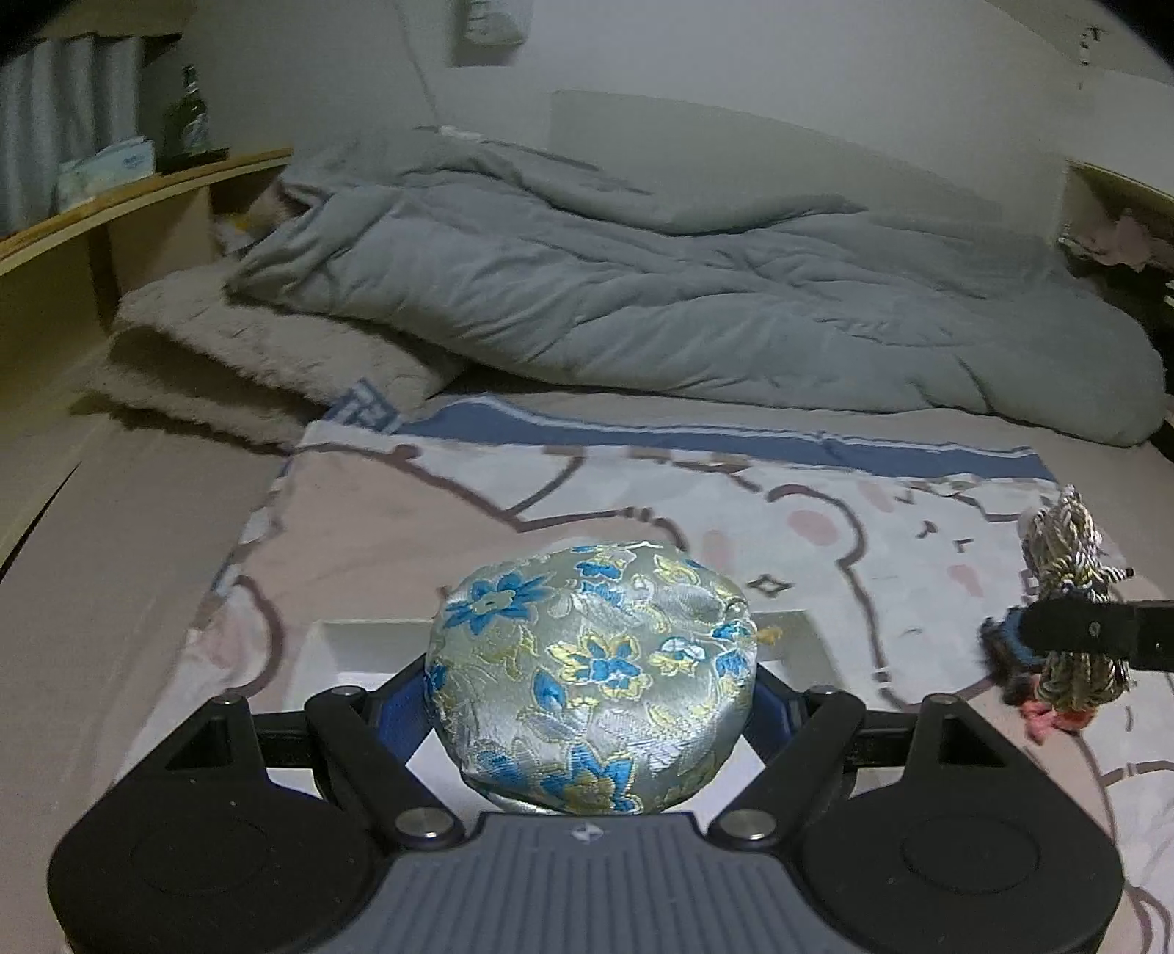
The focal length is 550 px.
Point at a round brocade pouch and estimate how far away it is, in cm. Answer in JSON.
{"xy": [593, 677], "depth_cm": 10.9}
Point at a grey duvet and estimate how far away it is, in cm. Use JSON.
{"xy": [527, 263], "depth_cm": 60.1}
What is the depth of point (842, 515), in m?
0.474
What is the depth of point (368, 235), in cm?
50.0
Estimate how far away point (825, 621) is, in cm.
38.6
